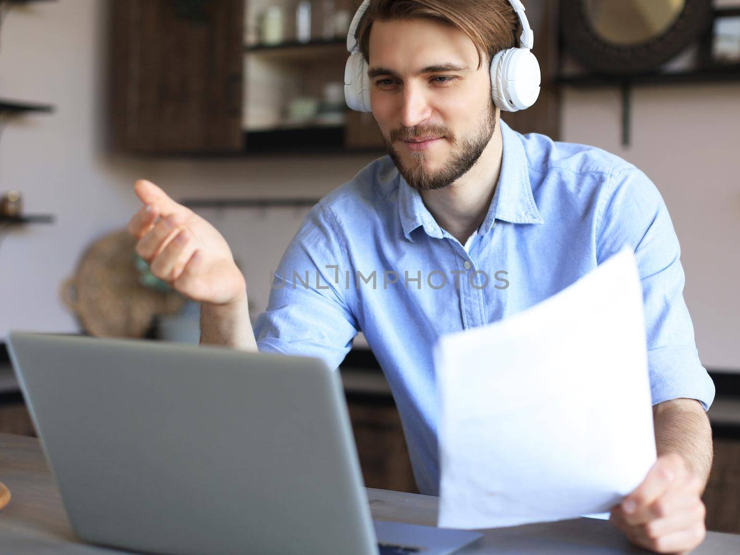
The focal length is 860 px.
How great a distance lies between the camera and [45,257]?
3.39m

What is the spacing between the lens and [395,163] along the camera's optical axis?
1.44 m

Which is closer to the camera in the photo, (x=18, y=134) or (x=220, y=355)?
(x=220, y=355)

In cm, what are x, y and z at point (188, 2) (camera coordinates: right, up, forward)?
(-70, 106, 334)

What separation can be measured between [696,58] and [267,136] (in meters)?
1.54

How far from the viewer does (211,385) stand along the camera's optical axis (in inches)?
27.4

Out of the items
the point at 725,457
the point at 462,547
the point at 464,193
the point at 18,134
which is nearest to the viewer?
the point at 462,547

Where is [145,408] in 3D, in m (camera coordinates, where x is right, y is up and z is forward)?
(-0.19, -0.11, 0.74)

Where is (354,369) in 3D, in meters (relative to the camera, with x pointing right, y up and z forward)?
(-0.06, -0.36, 3.34)

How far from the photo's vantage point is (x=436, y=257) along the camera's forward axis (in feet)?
4.77

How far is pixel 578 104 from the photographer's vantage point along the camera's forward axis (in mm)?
2908

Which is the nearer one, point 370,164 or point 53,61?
point 370,164

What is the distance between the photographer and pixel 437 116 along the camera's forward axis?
139 centimetres

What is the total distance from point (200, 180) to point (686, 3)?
81.0 inches

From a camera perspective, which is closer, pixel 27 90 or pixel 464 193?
pixel 464 193

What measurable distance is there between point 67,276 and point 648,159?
2251mm

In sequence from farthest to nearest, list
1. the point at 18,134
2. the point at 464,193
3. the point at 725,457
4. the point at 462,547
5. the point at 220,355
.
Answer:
the point at 18,134
the point at 725,457
the point at 464,193
the point at 462,547
the point at 220,355

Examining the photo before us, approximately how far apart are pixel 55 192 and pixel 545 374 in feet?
10.1

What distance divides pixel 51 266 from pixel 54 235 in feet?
0.40

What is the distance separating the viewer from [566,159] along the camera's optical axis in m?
1.45

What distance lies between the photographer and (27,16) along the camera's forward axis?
329 centimetres

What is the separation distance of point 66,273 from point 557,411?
3.09 m

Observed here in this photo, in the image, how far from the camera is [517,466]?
2.36ft
